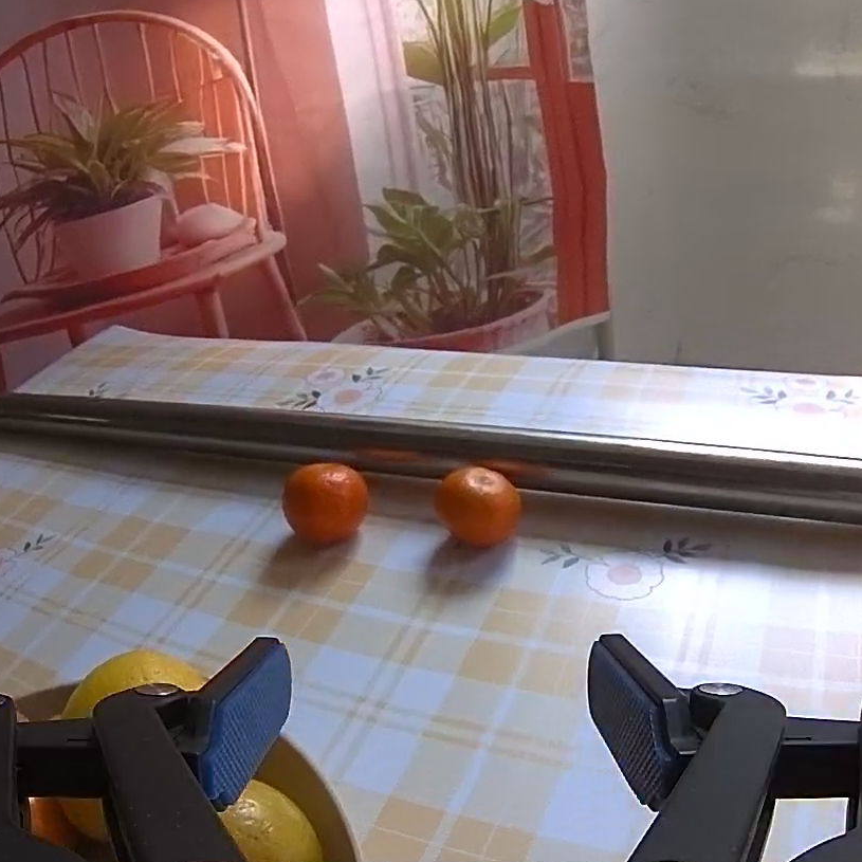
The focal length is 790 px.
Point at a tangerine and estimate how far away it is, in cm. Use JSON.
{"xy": [326, 497], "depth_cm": 33.9}
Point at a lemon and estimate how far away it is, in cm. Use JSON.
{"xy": [267, 827], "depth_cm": 18.4}
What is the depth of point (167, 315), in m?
0.96
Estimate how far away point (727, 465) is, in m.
0.31
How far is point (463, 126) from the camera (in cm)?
101.3
